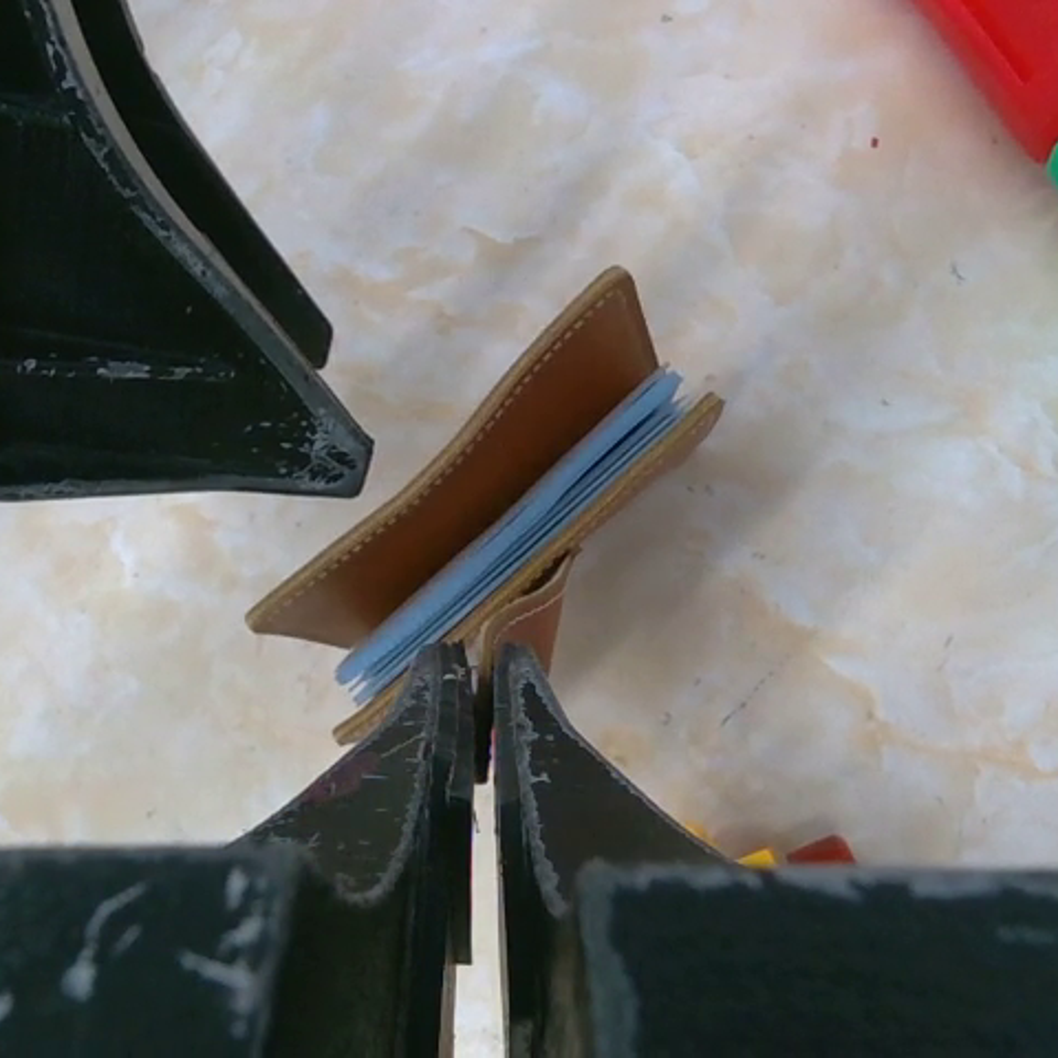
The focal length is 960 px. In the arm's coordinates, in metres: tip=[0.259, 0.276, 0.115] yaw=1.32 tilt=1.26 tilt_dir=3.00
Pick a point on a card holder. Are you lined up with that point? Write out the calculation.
Card holder: pixel (583, 369)
Going straight down, the gripper lands at: (616, 759)
Offset right in the picture ≈ 0.013 m, after correcting for the viewing angle (in raw pixels, the point is left of the landing spot)
Offset up in the picture ≈ 0.061 m
Picture right, in the arm's axes = (cos(yaw), sin(yaw)) = (cos(1.32), sin(1.32)) = (0.248, 0.969)
Picture up, in the arm's axes = (-sin(yaw), cos(yaw)) = (-0.969, 0.248)
Move = offset right · picture right + offset up · picture up = 0.013 · (0.248, 0.969) + 0.061 · (-0.969, 0.248) = (-0.056, 0.028) m
Goal = tip + move = (0.259, 0.276) + (-0.056, 0.028) = (0.203, 0.304) m
Length of the move = √((-0.056)² + 0.028²) = 0.063 m
Lined up (within 0.02 m)? 0.063 ≥ 0.02, so no
